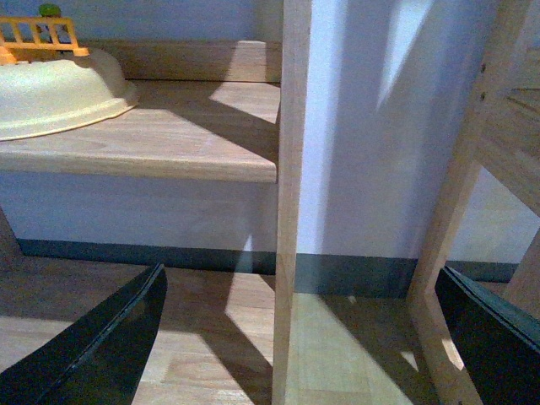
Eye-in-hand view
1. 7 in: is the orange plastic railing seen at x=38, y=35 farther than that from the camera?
yes
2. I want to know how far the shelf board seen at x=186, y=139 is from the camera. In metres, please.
0.297
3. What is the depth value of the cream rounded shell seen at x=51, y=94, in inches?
11.6
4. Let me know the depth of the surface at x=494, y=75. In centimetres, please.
44.0
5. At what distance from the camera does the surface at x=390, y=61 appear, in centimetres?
48.3
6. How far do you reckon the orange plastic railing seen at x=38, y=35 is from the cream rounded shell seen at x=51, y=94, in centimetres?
9.3
